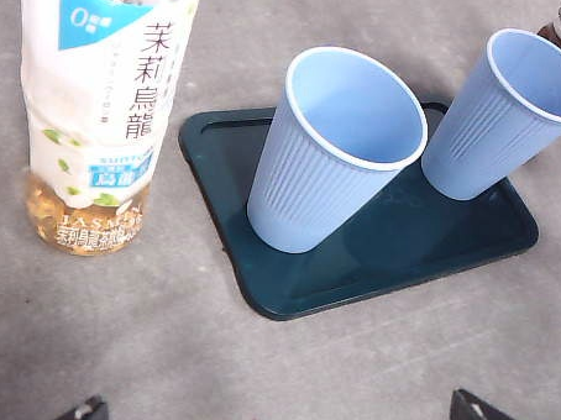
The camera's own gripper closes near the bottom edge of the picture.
How far ahead along the tool axis is the tray located at (372, 276) from the TCP, in cm? A rough figure will do. Use a full sentence.
=> Along the gripper's pointing direction, the tray located at (372, 276) lies ahead of the fingertips by 25 centimetres.
Does the jasmine bottle located at (106, 114) lie on the left-hand or right-hand side of the gripper? Use a full sentence.
=> Horizontally, the jasmine bottle located at (106, 114) is offset from the gripper to the left.
Tell me the sideways distance I'd have to cover to line up with the tray located at (372, 276). Measure in cm. A rough figure will do. Use a full sentence.
=> Laterally, the tray located at (372, 276) lies away from the gripper tips by 6 centimetres right.
